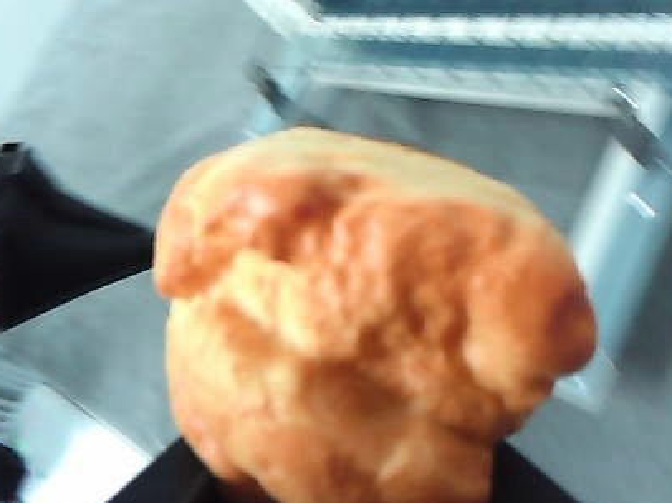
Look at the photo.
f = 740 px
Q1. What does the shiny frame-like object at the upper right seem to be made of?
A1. It seems to be made of metal.

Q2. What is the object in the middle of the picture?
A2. It is a piece of baked bread or pastry.

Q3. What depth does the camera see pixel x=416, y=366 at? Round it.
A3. 3 inches.

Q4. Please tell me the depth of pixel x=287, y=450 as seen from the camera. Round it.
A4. 3 inches.

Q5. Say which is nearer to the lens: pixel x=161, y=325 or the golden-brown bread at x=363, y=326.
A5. The golden-brown bread at x=363, y=326.

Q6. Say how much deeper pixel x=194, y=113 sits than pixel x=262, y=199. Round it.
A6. 21 inches.

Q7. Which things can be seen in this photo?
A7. Bread, black gripper parts, a metallic frame, a grey surface

